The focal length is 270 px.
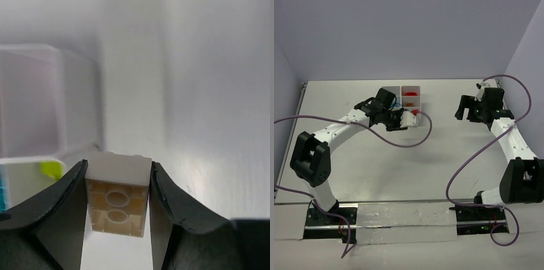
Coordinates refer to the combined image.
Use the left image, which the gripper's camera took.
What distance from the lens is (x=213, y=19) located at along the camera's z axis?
0.831 ft

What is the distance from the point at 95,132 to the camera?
0.915ft

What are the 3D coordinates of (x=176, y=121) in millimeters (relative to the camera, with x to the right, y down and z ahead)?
(41, -14, 274)

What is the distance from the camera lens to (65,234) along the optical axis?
0.089m

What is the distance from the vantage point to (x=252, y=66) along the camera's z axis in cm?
24.7

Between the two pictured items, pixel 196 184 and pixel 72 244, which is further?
pixel 196 184

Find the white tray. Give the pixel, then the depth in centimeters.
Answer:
[75, 99], 24.0 centimeters

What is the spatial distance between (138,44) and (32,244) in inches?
9.82

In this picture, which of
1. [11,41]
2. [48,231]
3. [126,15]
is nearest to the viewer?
[48,231]

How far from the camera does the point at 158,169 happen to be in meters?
0.131

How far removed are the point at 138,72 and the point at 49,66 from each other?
92 mm

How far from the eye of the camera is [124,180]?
0.121 m

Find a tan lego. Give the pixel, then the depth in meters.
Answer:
(117,207), 0.131 meters

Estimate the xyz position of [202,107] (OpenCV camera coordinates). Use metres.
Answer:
(0.065, -0.027, 0.265)

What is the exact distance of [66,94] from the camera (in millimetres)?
227

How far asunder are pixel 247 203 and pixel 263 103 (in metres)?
0.095

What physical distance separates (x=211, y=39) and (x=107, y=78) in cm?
11.3

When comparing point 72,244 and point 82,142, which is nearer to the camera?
point 72,244

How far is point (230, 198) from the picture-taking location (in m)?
0.265

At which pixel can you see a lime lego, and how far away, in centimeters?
(50, 169), 26.6 centimeters
